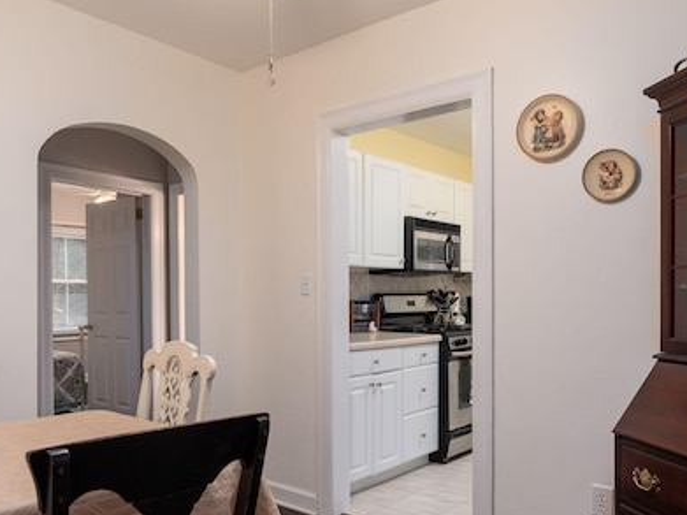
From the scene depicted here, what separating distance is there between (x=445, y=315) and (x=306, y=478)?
2.24m

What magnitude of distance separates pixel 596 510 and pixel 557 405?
43 centimetres

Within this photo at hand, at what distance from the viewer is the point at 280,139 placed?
11.4ft

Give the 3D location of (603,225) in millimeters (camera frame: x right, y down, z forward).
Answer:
(1015, -118, 2310)

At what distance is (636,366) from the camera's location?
219 centimetres

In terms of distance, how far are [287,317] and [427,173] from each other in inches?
82.4

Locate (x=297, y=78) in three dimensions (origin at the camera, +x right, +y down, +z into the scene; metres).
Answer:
(-0.26, -1.01, 3.41)

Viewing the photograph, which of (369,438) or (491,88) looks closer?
(491,88)

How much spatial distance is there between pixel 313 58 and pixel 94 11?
1.12 meters

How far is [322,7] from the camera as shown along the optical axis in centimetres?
289

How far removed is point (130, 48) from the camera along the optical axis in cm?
314

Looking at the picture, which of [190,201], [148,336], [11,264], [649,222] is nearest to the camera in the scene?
[649,222]

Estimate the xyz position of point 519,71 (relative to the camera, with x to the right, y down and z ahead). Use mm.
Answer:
(749, -787, 2578)

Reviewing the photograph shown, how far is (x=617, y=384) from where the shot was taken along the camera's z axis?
7.32ft

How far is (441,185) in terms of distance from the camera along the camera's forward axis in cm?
509

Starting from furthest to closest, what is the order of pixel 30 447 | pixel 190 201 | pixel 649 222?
pixel 190 201, pixel 649 222, pixel 30 447

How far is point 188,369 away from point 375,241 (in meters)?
2.38

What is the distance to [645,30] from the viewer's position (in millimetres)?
2262

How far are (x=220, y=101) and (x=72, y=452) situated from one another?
10.1 ft

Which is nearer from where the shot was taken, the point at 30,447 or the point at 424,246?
the point at 30,447

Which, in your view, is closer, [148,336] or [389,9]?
[389,9]

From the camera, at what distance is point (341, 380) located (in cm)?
322

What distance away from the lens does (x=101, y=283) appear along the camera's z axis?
4.66 metres
